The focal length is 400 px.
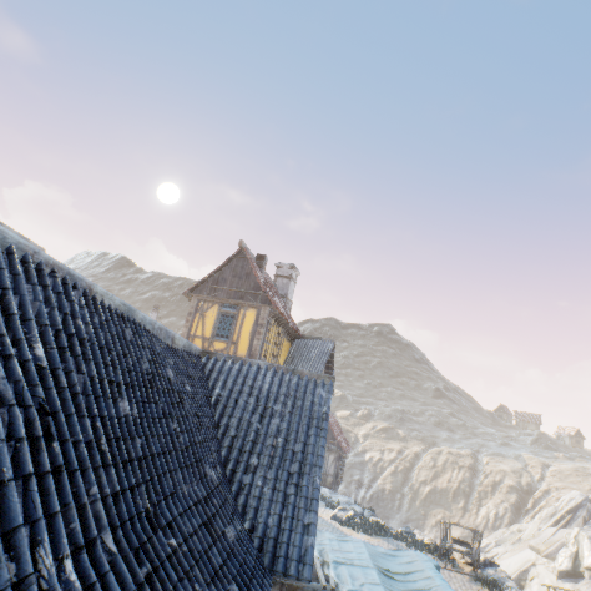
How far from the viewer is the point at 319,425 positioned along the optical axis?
26.3ft

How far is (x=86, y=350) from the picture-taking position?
3.80 meters

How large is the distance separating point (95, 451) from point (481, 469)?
77.7m

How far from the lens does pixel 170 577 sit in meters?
3.36

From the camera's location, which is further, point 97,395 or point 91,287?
point 91,287

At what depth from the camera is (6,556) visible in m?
2.02

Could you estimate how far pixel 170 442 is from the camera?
496 centimetres

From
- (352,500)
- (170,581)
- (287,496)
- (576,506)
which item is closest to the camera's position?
(170,581)

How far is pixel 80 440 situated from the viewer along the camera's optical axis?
3.05 m

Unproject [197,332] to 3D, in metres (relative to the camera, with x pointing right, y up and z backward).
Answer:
(-4.70, -1.75, -19.69)

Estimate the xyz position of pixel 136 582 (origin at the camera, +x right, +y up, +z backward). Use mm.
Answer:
(-1083, -1965, -2910)

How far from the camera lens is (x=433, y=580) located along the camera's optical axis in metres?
7.81

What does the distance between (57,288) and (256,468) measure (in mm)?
4809

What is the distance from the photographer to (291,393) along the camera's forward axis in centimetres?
857

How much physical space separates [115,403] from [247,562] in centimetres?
286

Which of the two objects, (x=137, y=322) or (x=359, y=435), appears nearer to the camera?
(x=137, y=322)

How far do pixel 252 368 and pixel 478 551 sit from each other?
1872cm

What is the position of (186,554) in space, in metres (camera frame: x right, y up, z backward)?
(-0.99, -2.37, -3.86)

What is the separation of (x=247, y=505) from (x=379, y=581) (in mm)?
2835

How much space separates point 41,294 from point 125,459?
5.26 ft

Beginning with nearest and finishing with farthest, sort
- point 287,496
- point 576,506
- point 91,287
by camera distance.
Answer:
point 91,287
point 287,496
point 576,506

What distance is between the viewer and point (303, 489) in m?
6.90

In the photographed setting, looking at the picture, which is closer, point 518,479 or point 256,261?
point 256,261
